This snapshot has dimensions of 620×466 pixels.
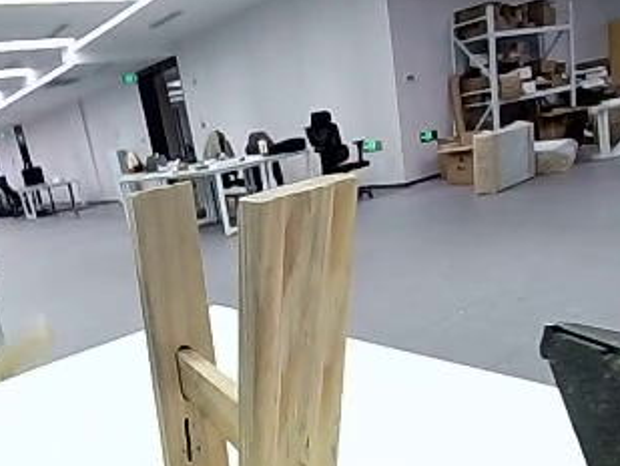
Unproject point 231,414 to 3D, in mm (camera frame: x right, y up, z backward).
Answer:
(-35, -82, -266)

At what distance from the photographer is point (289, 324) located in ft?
0.677

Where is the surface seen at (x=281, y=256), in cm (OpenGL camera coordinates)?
(-0.9, -0.8, -19.8)

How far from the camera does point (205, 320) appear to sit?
34.2 cm

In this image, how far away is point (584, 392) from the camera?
0.088 m

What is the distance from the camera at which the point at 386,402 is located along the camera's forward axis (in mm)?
555

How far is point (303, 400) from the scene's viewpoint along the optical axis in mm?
218

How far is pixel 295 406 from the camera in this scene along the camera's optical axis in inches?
8.52

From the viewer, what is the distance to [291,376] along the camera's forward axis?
0.212 m

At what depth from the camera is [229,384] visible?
0.283 metres

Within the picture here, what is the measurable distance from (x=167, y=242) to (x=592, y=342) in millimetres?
262

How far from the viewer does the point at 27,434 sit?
1.972ft

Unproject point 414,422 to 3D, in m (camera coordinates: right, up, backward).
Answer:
(0.088, -0.160, -0.510)
